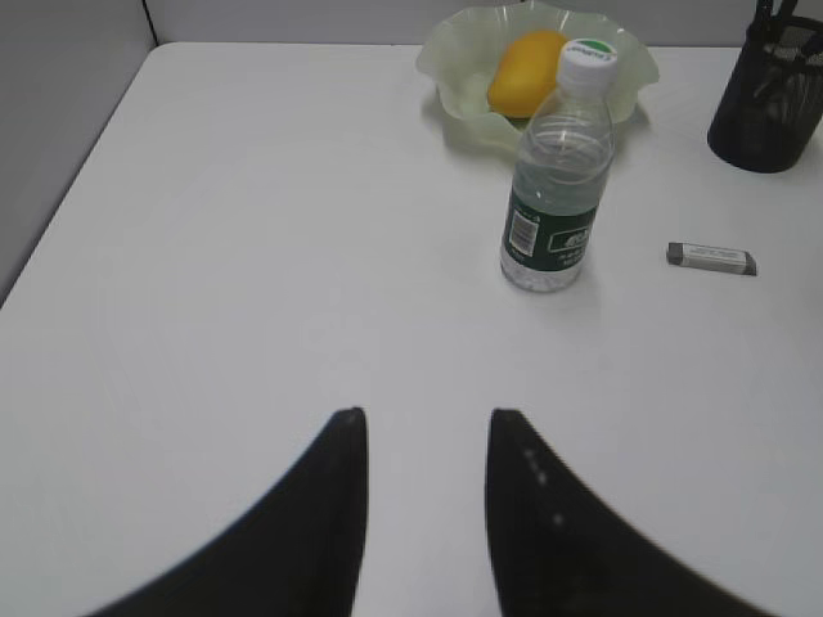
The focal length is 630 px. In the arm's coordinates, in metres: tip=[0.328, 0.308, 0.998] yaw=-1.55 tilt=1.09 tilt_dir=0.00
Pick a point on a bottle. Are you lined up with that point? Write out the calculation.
Bottle: at (567, 144)
Where the gripper would land if lowered vertically: below the picture
Gap right in the picture: about 0.090 m
Gap up in the picture: about 0.254 m
Picture right, in the arm's axes = (cos(yaw), sin(yaw)) = (cos(-1.55), sin(-1.55)) = (0.021, -1.000)
Picture up, in the arm's axes = (-sin(yaw), cos(yaw)) = (1.000, 0.021)
Move = gap right * picture right + gap up * picture up = 0.090 * (0.021, -1.000) + 0.254 * (1.000, 0.021) = (0.256, -0.085) m
Goal = tip + move = (0.328, 0.308) + (0.256, -0.085) = (0.584, 0.223) m
Distance to move = sqrt(0.256^2 + (-0.085)^2) = 0.270 m
Lined up (within 0.02 m)? 0.270 >= 0.02, so no
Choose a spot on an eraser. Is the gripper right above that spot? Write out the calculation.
Eraser: at (689, 256)
Where the gripper would land if lowered vertically: below the picture
Gap right in the picture: about 0.207 m
Gap up in the picture: about 0.274 m
Picture right, in the arm's axes = (cos(yaw), sin(yaw)) = (cos(-1.55), sin(-1.55)) = (0.021, -1.000)
Picture up, in the arm's axes = (-sin(yaw), cos(yaw)) = (1.000, 0.021)
Move = gap right * picture right + gap up * picture up = 0.207 * (0.021, -1.000) + 0.274 * (1.000, 0.021) = (0.278, -0.201) m
Goal = tip + move = (0.328, 0.308) + (0.278, -0.201) = (0.606, 0.107) m
Distance to move = sqrt(0.278^2 + (-0.201)^2) = 0.343 m
Lined up (within 0.02 m)? 0.343 >= 0.02, so no
